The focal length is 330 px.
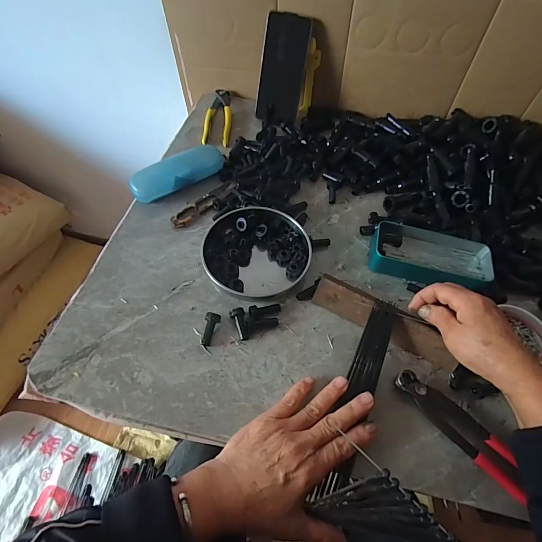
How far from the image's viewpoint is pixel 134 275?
1.431ft

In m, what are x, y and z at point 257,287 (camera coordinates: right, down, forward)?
(-0.018, 0.021, 0.437)

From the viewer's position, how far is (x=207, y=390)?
36.0 cm

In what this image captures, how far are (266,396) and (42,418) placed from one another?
102.4cm

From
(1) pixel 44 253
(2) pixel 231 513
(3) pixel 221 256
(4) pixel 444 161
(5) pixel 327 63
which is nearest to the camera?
(2) pixel 231 513

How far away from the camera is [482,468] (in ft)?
1.092

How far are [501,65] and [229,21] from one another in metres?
0.465

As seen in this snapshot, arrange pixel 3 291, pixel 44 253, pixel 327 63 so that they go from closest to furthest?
pixel 327 63 < pixel 3 291 < pixel 44 253

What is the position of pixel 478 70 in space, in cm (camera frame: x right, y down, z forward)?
(34.8, -33.6, 56.0)

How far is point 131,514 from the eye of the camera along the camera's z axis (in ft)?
0.837

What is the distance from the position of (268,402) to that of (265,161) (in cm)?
37.8

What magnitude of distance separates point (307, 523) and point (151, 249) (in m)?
0.357

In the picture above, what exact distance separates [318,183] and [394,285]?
0.216 metres

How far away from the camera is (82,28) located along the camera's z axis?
2.361ft

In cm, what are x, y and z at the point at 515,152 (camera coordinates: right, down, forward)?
(41.5, -20.1, 56.6)

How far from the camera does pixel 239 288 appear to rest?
424mm

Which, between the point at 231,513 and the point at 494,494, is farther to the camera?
the point at 494,494

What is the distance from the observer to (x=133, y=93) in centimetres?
80.2

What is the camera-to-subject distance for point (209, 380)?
366mm

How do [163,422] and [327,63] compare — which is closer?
[163,422]

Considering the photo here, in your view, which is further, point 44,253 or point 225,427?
point 44,253

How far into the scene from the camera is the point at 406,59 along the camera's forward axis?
0.569 metres

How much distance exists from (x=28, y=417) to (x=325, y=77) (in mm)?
1244
